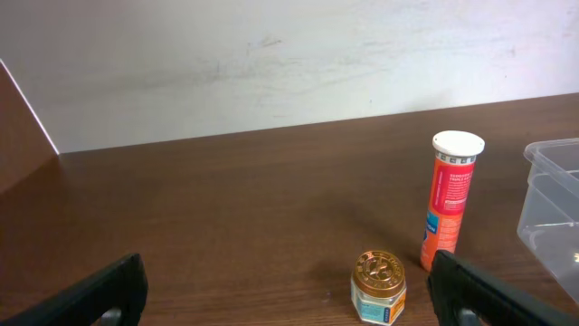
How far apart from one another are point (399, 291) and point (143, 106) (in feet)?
2.000

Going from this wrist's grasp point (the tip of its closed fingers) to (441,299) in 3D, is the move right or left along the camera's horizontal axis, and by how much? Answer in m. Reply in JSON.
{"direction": "right", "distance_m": 0.046}

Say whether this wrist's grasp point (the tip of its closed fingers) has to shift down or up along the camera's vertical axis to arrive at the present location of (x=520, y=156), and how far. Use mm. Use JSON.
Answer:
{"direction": "up", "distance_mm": 45}

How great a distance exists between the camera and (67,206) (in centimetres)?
47.2

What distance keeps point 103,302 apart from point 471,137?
248 millimetres

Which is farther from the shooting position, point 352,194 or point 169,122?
point 169,122

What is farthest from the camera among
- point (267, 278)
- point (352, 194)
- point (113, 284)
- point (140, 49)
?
point (140, 49)

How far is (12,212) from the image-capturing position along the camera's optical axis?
18.81 inches

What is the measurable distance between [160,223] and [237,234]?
120 mm

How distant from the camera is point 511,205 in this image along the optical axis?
34.3 cm

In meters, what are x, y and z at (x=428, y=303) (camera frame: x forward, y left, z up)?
(0.252, -0.119, -0.121)

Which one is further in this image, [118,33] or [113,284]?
[118,33]

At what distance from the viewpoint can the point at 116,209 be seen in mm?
445

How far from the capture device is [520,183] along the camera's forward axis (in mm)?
375

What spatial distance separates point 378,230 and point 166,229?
0.270 m

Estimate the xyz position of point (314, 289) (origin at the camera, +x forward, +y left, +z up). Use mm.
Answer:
(281, -22, -120)

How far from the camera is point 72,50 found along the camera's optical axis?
1.877ft

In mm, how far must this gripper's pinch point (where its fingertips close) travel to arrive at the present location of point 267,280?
220

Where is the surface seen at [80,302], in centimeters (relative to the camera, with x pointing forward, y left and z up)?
(6.7, 4.8, -3.2)

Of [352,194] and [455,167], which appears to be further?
[352,194]

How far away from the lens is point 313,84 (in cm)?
59.8

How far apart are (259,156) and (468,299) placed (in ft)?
1.557

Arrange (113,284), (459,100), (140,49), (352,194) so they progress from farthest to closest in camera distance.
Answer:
(459,100), (140,49), (352,194), (113,284)

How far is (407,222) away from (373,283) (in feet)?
0.476

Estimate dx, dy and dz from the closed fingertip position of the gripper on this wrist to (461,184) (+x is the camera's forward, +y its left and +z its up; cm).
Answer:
(12.8, -13.1, 1.8)

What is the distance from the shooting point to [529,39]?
1.796ft

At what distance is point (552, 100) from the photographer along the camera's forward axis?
1.907 ft
